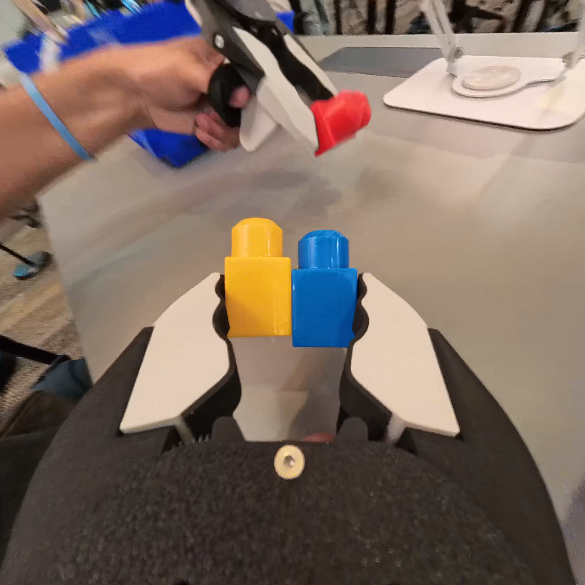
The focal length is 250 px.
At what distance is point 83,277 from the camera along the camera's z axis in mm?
294

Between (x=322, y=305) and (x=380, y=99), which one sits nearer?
(x=322, y=305)

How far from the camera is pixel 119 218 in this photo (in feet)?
1.153

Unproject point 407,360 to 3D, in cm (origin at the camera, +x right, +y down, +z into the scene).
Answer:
(3.6, 2.1, 7.6)

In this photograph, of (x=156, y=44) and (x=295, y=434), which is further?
(x=156, y=44)

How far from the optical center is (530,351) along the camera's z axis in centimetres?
15.2

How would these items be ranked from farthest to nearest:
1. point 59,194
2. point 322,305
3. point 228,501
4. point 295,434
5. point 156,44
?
point 59,194
point 156,44
point 295,434
point 322,305
point 228,501

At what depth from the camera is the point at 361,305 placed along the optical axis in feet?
0.328

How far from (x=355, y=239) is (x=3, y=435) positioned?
0.484 m

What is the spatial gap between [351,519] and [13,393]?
5.791ft

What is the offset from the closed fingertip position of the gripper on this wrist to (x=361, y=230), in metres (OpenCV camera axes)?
(0.068, -0.051, 0.095)

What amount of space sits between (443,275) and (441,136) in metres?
0.208

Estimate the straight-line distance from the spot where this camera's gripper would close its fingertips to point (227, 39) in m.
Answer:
0.162

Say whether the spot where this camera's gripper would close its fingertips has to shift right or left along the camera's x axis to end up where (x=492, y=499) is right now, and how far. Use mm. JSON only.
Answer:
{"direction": "right", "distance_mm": 40}

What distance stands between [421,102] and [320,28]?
1.237 m

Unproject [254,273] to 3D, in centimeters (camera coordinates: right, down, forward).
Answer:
(-1.8, -0.9, 11.5)

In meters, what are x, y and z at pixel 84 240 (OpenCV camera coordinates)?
(-0.289, -0.073, 0.341)

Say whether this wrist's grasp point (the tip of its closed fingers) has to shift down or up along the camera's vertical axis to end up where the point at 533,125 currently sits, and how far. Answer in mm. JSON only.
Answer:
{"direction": "up", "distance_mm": 169}

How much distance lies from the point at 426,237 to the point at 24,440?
498mm

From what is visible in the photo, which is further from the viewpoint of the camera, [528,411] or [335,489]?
[528,411]

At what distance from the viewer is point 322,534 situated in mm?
41

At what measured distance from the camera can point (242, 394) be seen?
0.177 metres

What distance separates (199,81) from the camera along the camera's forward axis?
0.667 feet

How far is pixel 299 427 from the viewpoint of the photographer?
0.516ft

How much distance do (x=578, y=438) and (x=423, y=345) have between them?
12.6 centimetres

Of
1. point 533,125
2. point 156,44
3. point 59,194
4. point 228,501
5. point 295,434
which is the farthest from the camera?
point 59,194

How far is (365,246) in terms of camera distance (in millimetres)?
227
